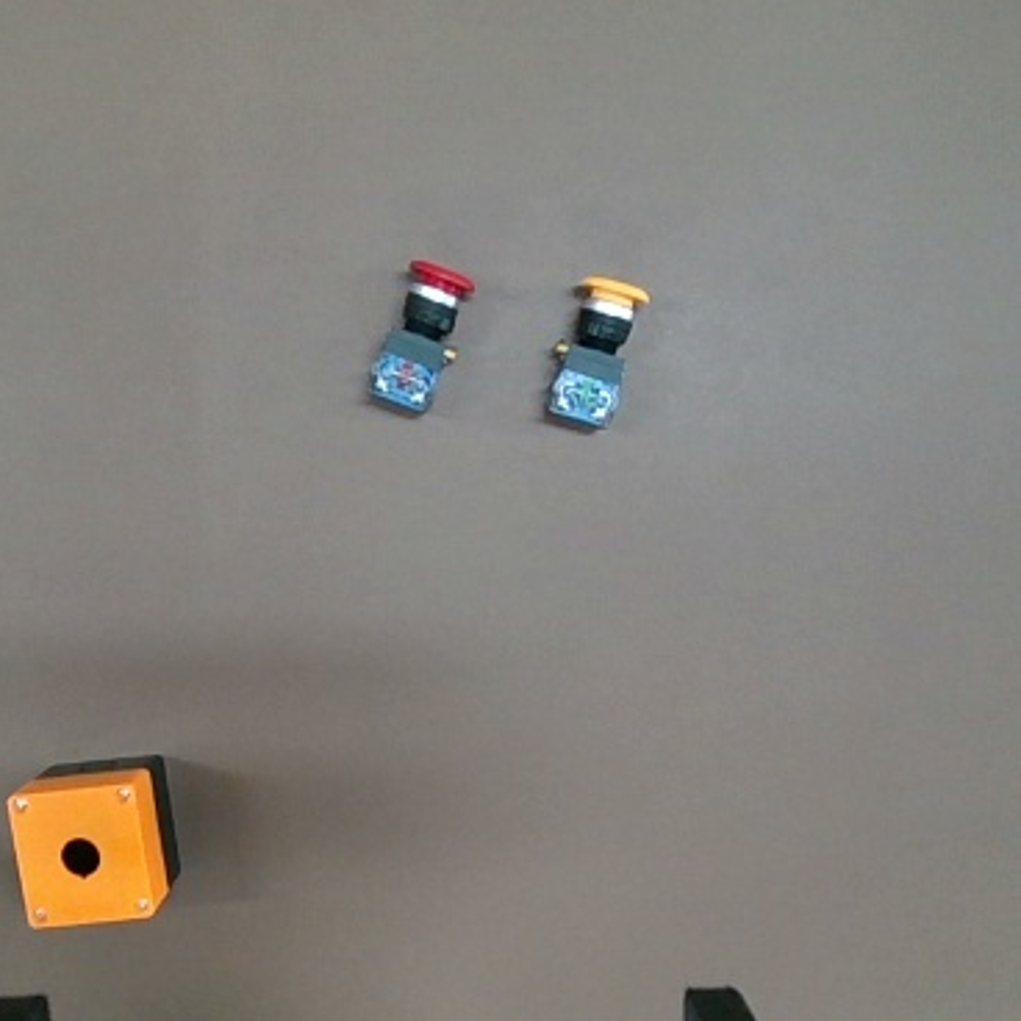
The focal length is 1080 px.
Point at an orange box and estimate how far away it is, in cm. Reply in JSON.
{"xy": [95, 853], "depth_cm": 60.1}
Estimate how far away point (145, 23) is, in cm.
58.5
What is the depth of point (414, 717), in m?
0.639
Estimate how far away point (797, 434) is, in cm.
61.1
